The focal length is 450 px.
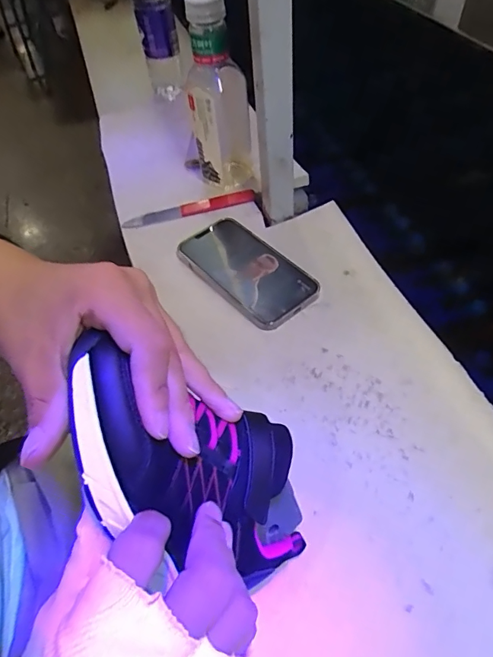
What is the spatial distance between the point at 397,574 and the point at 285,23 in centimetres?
44.8

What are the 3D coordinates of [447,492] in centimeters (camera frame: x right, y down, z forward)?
(15.1, 12.3, 33.1)

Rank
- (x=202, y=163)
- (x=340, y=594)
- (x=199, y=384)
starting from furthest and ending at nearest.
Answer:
(x=202, y=163)
(x=340, y=594)
(x=199, y=384)

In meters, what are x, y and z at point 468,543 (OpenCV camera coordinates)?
(0.157, 0.151, 0.308)

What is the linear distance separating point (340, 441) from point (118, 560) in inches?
8.48

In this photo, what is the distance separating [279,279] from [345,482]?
221mm

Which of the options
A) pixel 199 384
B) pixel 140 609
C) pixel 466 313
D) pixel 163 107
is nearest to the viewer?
pixel 140 609

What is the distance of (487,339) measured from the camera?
50.0 cm

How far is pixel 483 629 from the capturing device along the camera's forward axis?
0.274 metres

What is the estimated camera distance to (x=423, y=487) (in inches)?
13.14

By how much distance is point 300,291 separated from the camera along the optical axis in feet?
1.510

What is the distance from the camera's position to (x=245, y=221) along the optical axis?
21.61 inches

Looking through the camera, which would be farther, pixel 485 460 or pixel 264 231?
pixel 264 231

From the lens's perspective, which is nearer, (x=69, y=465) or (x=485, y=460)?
(x=485, y=460)

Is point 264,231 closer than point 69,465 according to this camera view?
No

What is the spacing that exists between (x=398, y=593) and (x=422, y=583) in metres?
0.017

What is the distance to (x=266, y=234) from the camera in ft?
1.761

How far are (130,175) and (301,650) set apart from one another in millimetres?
598

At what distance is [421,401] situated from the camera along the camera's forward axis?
38.2 centimetres

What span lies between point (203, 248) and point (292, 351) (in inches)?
6.61

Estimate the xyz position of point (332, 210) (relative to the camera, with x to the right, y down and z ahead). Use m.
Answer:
(0.104, -0.142, 0.540)

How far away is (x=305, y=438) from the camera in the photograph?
365 mm

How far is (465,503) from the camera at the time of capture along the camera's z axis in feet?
1.066
